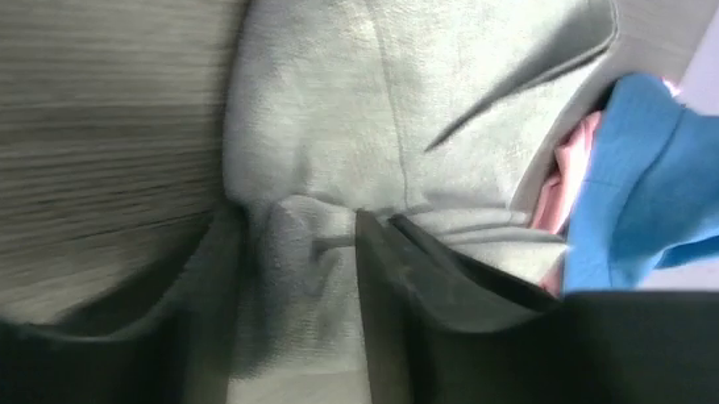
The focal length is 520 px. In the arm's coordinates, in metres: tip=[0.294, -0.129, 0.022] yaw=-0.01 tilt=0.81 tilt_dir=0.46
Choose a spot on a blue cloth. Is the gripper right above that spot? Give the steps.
Blue cloth: at (651, 209)
Going straight down, the gripper lands at: (290, 212)
Error right in the image ≈ 0.322 m
Error up in the image ≈ -0.142 m
Image right, in the arm's axes = (cos(yaw), sin(yaw)) = (cos(-0.01), sin(-0.01)) = (1.000, -0.010)
Image up, in the arm's axes = (-sin(yaw), cos(yaw)) = (0.010, 1.000)
Move = error right · image right + error up · image up = 0.322 · (1.000, -0.010) + (-0.142) · (0.010, 1.000) = (0.321, -0.145) m
Target = tip + move = (0.294, -0.129) + (0.321, -0.145) = (0.615, -0.274) m
Length of the move = √(0.321² + (-0.145)²) = 0.352 m
Lined up (within 0.02 m)? 0.352 ≥ 0.02, so no
